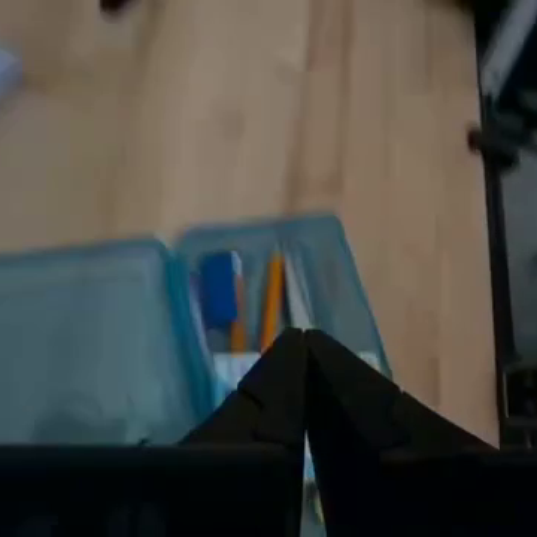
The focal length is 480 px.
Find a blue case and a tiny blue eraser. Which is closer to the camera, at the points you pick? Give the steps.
Blue case: at (79, 364), depth ≈ 29.2 cm
Tiny blue eraser: at (217, 270), depth ≈ 33.2 cm
Comparison: 29.2 < 33.2
Closer to the camera: blue case
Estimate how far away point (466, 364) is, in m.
0.389
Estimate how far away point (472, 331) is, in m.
0.401
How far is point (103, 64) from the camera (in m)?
0.363
